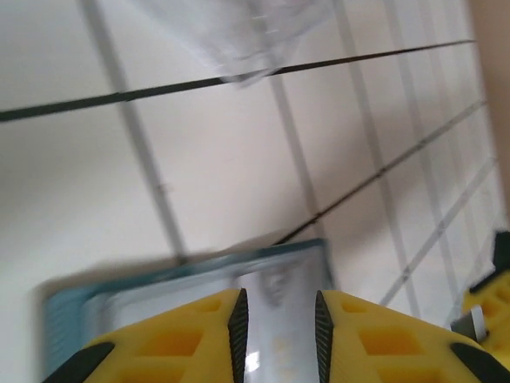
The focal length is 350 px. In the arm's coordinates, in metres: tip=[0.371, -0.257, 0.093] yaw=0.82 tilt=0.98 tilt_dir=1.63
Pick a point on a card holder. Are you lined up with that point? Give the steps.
Card holder: pixel (200, 278)
Going straight down, the gripper lands at: (151, 282)
Offset right in the image ≈ 0.026 m
Offset up in the image ≈ 0.000 m
Image right, in the arm's axes = (cos(yaw), sin(yaw)) = (cos(0.82), sin(0.82)) = (0.682, 0.731)
Image up, in the arm's axes = (-sin(yaw), cos(yaw)) = (-0.731, 0.682)
Move = offset right · image right + offset up · image up = 0.026 · (0.682, 0.731) + 0.000 · (-0.731, 0.682) = (0.018, 0.019) m
New position = tip + move = (0.371, -0.257) + (0.018, 0.019) = (0.389, -0.238) m
Distance to move = √(0.018² + 0.019²) = 0.026 m
Lined up (within 0.02 m)? 0.026 ≥ 0.02, so no
